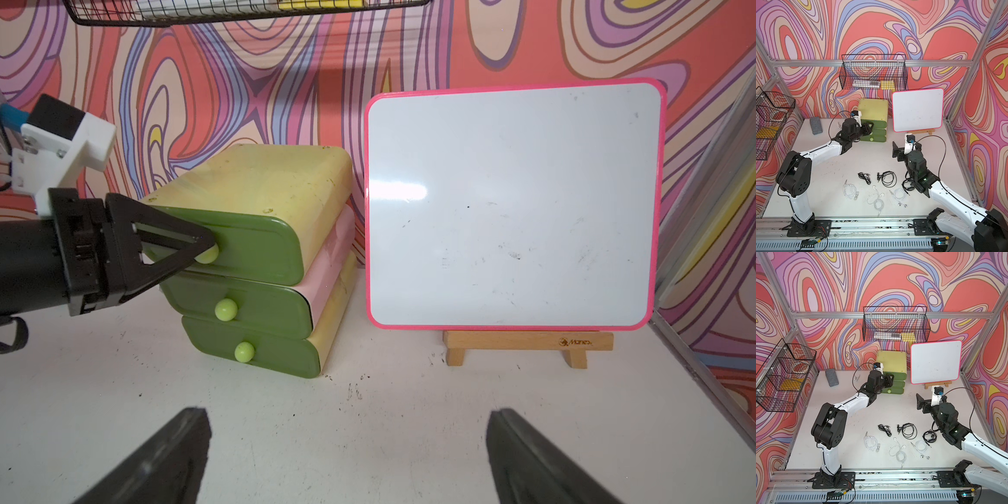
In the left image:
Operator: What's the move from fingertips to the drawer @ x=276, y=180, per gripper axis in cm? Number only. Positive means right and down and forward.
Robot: -8.7, -1.7, +26.1
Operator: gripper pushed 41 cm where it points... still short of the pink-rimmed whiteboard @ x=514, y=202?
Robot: No
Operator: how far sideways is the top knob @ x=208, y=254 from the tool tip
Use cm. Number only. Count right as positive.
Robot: -14.3
